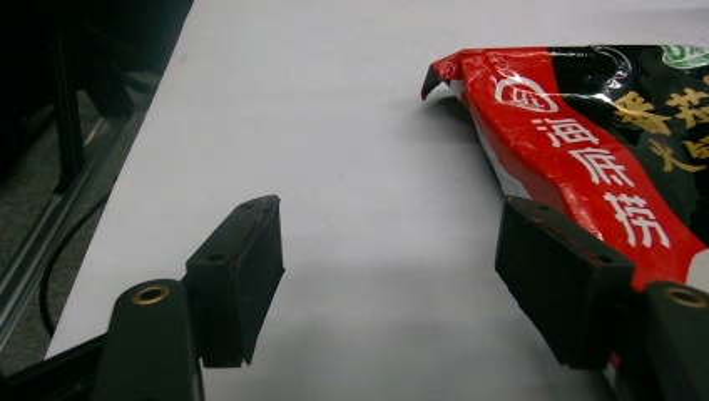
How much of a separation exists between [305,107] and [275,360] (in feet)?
0.421

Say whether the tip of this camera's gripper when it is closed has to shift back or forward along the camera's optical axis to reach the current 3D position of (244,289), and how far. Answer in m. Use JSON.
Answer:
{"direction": "back", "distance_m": 0.044}

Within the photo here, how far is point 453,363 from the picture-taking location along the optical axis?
11.1cm

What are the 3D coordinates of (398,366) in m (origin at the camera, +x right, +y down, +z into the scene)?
(0.013, 0.050, 0.110)

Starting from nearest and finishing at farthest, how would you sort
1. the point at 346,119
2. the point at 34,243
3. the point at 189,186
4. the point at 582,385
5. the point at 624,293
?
the point at 624,293, the point at 582,385, the point at 189,186, the point at 346,119, the point at 34,243

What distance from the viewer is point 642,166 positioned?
0.408ft

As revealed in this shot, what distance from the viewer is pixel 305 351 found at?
0.372 feet

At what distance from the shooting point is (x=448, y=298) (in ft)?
0.407

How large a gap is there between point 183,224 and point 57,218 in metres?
0.903

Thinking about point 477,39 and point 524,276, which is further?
point 477,39

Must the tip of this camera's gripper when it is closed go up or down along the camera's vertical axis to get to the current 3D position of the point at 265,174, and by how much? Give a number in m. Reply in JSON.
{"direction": "up", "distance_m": 0.019}

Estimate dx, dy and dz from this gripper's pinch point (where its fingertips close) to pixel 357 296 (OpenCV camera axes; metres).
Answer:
(-0.009, 0.025, 0.011)

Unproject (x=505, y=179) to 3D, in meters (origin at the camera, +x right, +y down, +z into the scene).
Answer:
(0.057, -0.008, 0.136)

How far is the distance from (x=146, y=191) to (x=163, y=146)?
0.030m

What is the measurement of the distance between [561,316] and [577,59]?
13.9 cm

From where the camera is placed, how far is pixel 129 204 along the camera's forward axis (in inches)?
5.99

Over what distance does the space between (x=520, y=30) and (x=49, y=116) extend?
1.191 metres

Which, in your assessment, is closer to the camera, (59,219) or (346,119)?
(346,119)

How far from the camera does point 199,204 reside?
5.98 inches

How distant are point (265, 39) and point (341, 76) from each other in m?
0.070

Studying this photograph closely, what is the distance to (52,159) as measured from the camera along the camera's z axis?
0.927 metres

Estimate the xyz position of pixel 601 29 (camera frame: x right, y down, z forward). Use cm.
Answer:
(16.9, -11.8, 24.8)

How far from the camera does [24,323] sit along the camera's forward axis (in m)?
0.684

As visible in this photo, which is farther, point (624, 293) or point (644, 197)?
point (644, 197)

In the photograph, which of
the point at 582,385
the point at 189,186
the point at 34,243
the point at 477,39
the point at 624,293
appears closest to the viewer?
the point at 624,293

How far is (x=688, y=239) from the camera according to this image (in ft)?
0.350

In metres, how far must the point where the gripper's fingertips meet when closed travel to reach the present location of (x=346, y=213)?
0.037
